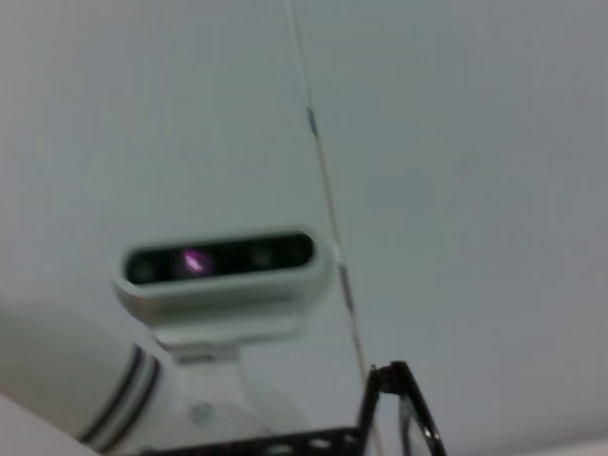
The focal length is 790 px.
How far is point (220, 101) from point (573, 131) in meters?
0.31

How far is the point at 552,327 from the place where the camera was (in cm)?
74.2

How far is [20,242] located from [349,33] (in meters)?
0.34

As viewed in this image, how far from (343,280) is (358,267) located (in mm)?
19

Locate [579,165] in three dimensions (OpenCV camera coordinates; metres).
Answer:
(0.244, -0.056, 0.714)

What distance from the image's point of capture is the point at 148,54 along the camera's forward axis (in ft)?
2.21

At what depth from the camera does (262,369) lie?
0.74m

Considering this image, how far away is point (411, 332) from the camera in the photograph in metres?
0.74

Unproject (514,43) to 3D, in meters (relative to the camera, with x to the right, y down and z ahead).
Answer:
(0.181, -0.159, 0.691)

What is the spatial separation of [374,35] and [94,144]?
0.26 m

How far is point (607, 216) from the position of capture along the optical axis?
724mm

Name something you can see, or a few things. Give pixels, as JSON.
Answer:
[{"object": "glasses", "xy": [420, 448]}]

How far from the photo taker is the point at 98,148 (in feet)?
2.25

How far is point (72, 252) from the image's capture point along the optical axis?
27.63 inches

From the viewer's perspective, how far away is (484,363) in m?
0.75
